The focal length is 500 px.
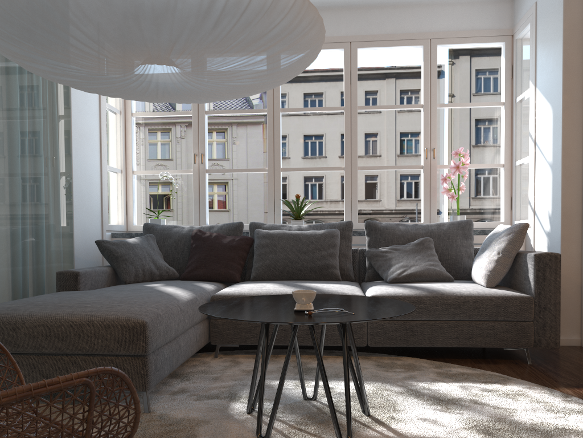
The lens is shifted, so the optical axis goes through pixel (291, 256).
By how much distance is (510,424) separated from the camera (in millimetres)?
1959

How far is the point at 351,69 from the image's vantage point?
444 centimetres

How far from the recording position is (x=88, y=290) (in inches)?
126

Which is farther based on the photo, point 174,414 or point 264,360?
point 174,414

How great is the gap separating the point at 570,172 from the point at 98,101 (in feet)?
11.9

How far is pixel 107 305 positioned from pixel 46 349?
1.05ft

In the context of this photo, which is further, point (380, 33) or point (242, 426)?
point (380, 33)

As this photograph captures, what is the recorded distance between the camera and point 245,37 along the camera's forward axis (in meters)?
1.88

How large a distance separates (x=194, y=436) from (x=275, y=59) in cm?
153

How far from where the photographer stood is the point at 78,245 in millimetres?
3798

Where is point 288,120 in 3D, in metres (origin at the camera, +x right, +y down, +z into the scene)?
(-0.37, -16.25, 60.12)

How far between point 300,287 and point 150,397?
1211mm

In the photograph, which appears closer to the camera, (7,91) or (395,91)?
(7,91)

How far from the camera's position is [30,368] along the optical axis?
2.15 meters

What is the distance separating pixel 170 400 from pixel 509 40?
4.03m

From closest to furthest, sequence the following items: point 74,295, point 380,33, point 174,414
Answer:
1. point 174,414
2. point 74,295
3. point 380,33

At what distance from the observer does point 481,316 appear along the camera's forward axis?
115 inches

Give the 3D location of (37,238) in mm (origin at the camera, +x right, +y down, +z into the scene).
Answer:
(-1653, -122, 3281)

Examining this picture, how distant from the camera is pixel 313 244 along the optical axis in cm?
372

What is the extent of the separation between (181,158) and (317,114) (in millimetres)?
17474

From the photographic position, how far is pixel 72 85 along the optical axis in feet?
7.78

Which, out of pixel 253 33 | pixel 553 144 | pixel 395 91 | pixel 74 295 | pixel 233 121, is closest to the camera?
pixel 253 33

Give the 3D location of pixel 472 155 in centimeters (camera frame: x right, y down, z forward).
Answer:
(1844, -1030, 5119)
